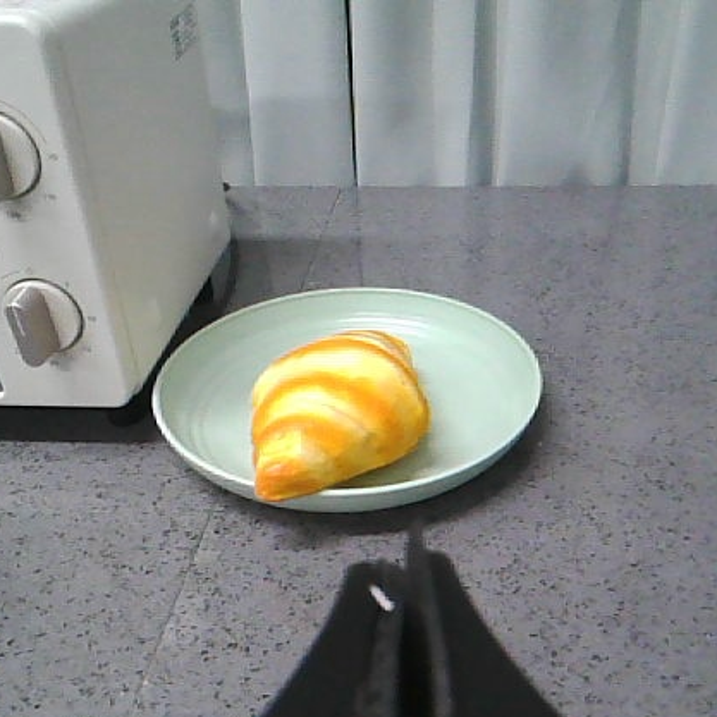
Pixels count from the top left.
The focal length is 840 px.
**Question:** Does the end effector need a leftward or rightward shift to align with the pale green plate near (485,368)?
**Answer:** right

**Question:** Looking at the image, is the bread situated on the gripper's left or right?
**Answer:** left

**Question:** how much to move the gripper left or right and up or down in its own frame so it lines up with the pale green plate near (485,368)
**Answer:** 4.9 cm right / 7.9 cm down

